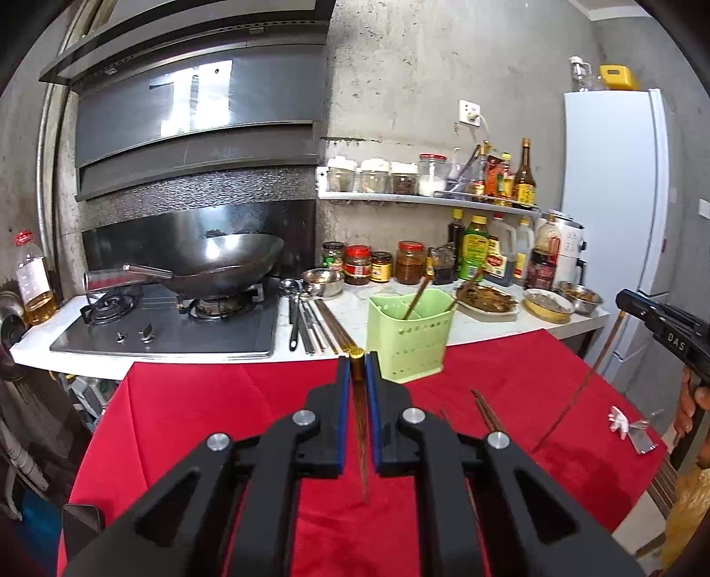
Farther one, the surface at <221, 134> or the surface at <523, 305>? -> The surface at <523, 305>.
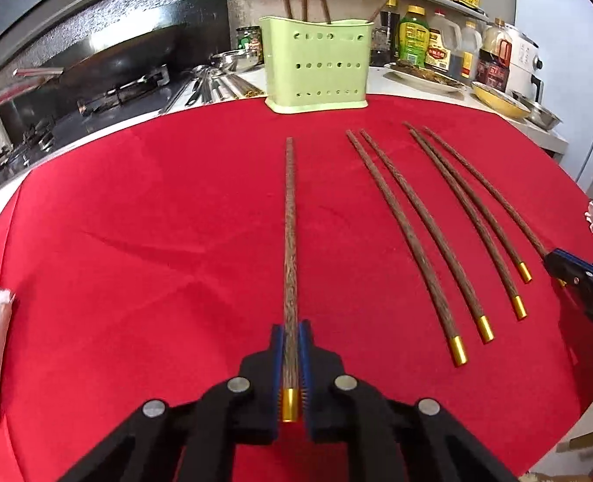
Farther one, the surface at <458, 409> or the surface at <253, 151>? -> The surface at <253, 151>.
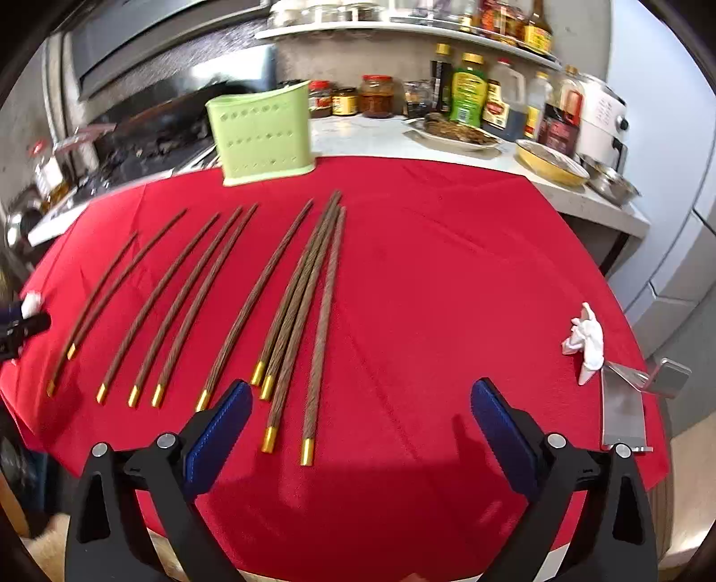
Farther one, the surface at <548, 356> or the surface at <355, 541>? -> The surface at <548, 356>.
